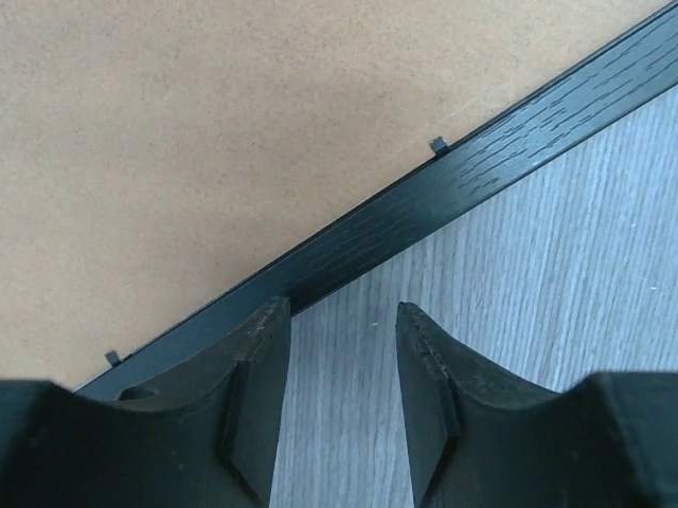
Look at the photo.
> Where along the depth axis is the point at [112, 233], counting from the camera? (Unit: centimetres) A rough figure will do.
16 cm
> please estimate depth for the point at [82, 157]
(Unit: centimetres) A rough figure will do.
16 cm
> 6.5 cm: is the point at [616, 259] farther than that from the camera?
Yes
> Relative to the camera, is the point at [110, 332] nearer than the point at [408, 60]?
No
